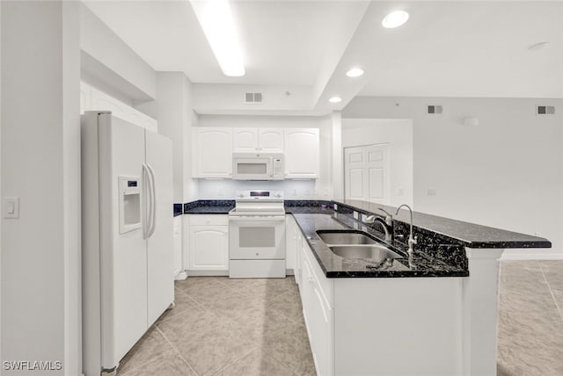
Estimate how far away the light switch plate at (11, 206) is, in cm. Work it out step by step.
Edges: (10, 197), (10, 218)
Physical size: about 12.5 cm
Size in pixels = 218 - 197 = 21 px
Focal length: about 260 px
Depth = focal length * physical size / size in pixels = 260 * 12.5 / 21 = 154.8 cm
